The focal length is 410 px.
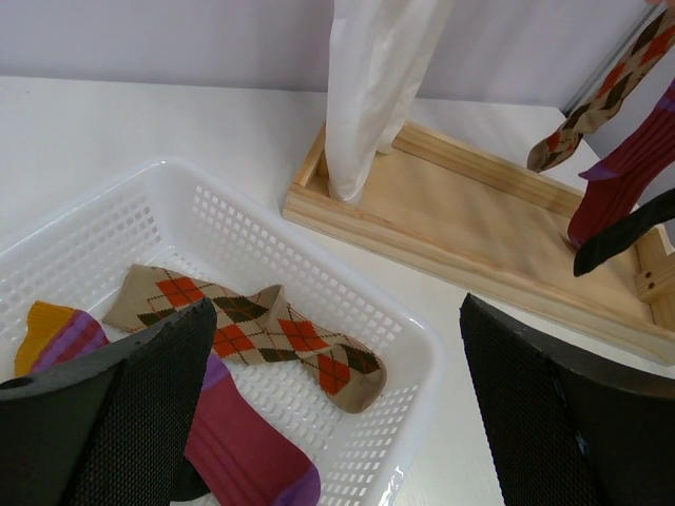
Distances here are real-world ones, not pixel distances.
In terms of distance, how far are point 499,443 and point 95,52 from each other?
2.299 ft

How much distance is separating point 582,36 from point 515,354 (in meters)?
0.928

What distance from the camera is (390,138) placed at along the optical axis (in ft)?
1.981

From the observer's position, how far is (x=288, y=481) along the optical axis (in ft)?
1.152

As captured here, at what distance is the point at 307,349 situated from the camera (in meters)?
0.397

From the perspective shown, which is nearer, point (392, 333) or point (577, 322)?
point (392, 333)

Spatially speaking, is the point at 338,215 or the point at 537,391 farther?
the point at 338,215

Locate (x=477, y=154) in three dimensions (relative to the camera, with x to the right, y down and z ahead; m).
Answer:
(0.216, -0.162, 0.652)

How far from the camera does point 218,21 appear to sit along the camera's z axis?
59.3cm

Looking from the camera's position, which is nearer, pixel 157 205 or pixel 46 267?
pixel 46 267

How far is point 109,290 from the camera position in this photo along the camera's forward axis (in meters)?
0.409

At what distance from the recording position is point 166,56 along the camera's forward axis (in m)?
0.612

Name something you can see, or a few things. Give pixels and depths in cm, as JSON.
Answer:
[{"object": "maroon sock", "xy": [237, 448], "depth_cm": 35.2}, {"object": "white basket", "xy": [422, 327], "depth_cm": 36.9}, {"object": "argyle sock", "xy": [265, 327], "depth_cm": 41.4}]

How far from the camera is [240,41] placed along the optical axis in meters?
0.624

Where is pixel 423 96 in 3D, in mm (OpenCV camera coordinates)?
(163, -317, 814)

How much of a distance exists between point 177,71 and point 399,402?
585 millimetres

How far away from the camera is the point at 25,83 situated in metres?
0.555

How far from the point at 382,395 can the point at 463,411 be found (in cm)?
11.8
